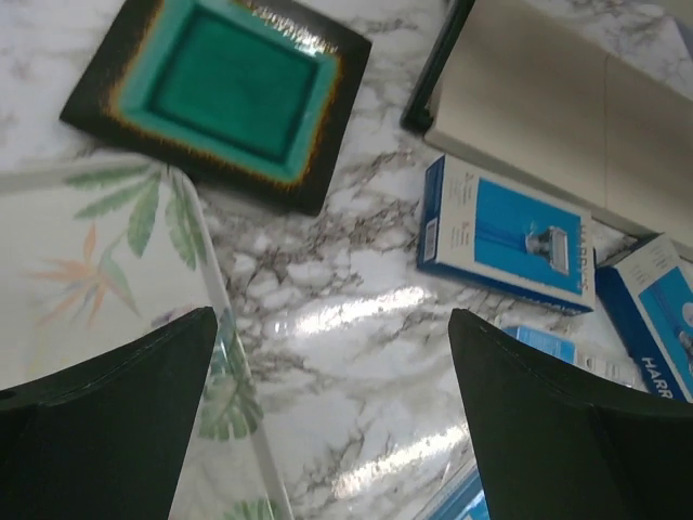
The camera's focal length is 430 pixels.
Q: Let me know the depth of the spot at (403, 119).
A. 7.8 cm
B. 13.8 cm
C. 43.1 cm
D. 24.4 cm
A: C
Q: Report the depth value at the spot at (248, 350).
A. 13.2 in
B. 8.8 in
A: A
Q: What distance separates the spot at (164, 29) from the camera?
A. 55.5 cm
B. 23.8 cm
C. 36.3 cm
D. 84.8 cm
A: C
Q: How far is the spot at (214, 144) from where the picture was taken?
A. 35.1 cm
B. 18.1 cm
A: A
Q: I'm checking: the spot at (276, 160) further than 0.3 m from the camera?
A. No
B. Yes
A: B
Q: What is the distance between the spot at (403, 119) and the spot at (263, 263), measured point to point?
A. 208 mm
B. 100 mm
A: A
